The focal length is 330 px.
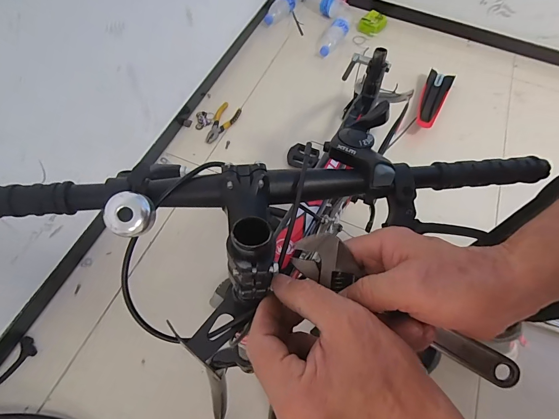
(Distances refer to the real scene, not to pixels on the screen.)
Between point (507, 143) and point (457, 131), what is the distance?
162 mm

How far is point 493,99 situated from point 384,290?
1214 mm

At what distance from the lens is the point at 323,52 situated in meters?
1.13

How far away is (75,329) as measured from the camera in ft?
2.35

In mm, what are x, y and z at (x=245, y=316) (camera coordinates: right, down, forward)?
(-29, 90, 282)

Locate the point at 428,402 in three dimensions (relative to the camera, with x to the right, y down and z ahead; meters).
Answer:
(0.087, 0.113, 0.194)

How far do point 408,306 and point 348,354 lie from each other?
52mm

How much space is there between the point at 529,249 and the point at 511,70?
4.239 ft

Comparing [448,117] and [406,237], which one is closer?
[406,237]

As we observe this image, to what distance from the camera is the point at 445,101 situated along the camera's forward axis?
1110 millimetres

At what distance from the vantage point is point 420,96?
1.12 metres

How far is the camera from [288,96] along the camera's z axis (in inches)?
42.69

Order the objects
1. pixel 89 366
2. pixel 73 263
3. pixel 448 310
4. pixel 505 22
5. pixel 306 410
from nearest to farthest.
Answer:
1. pixel 306 410
2. pixel 448 310
3. pixel 89 366
4. pixel 73 263
5. pixel 505 22

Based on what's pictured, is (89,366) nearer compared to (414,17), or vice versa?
(89,366)

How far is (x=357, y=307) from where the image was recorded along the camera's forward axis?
0.701ft

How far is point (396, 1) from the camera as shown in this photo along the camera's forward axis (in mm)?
1251

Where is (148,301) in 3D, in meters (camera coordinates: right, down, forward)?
(-0.300, 0.211, 0.763)

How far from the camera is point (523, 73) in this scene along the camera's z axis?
1.20 metres

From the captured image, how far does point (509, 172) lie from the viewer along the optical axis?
331 millimetres

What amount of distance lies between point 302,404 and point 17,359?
0.75 metres

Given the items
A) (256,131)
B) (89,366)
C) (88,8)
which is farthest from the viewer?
(88,8)

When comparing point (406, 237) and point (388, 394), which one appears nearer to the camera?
point (388, 394)

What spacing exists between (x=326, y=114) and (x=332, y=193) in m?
0.82
